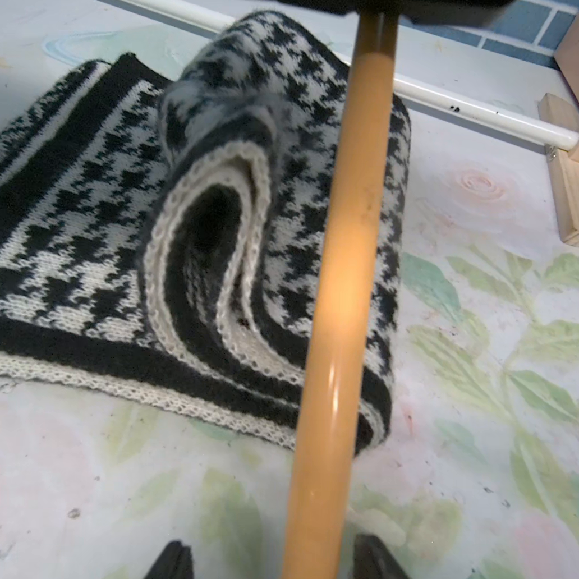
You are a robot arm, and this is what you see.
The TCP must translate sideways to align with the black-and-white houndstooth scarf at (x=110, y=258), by 0.074 meters to the left.
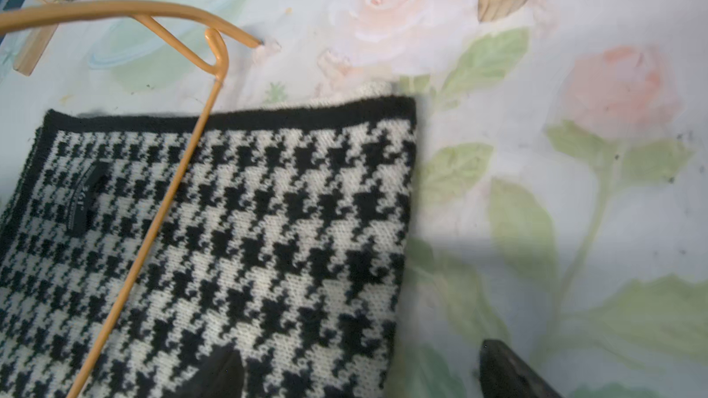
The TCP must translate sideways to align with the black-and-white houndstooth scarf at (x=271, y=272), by 0.046 meters to the left.
